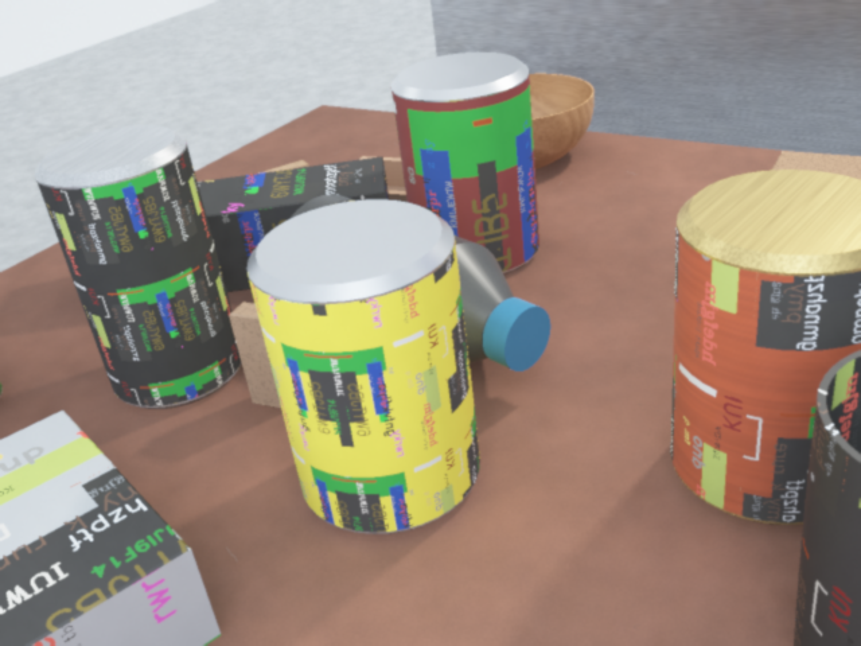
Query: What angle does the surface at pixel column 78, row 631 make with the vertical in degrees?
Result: Around 0°.
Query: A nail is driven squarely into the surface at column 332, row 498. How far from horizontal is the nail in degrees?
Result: Around 0°.
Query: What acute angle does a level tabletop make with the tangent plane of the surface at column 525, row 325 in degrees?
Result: Around 90°.
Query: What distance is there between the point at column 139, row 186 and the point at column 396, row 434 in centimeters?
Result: Around 16 cm.
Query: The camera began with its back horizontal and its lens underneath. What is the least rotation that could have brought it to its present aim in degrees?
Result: Around 59°.
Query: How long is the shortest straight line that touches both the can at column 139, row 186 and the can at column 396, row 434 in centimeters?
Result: Around 8 cm.
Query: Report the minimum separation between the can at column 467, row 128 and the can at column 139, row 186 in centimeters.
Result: Around 12 cm.
